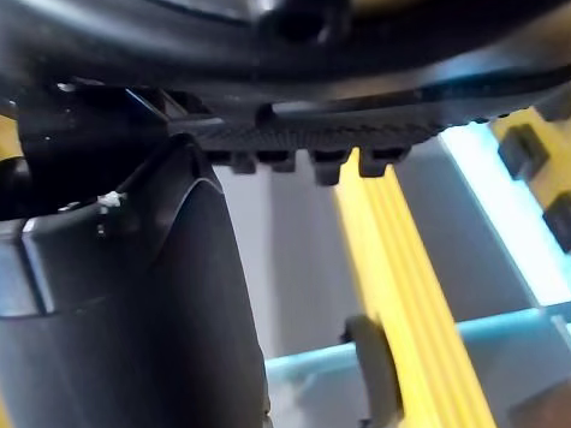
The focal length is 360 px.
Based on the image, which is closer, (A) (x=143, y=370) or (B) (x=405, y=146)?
(A) (x=143, y=370)

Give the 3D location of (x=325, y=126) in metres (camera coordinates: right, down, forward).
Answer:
(0.009, -0.019, 0.079)

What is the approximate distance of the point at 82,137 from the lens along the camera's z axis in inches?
2.68

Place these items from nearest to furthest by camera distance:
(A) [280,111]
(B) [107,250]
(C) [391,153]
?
(B) [107,250], (A) [280,111], (C) [391,153]

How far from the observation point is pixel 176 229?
62mm

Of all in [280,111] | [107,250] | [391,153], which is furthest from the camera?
[391,153]

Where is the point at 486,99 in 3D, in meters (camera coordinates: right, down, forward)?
(0.035, -0.020, 0.066)

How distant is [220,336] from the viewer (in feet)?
0.240

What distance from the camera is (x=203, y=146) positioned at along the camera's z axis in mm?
87

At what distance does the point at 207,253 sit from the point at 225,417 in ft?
0.110

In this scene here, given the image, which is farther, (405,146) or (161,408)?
(405,146)

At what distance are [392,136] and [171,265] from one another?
0.055 meters

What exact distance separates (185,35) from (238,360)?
2.60 inches

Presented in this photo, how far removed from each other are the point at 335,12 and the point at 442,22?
16mm

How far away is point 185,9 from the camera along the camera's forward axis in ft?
0.193

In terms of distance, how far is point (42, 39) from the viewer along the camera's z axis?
58mm

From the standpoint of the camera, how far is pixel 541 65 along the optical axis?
61mm

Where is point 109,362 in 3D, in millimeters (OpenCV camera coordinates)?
(-27, 23, 54)

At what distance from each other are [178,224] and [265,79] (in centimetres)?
2.9

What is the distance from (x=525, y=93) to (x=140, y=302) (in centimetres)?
7.3

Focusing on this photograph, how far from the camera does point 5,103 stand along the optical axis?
69mm

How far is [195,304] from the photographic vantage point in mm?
65

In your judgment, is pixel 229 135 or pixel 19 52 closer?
pixel 19 52
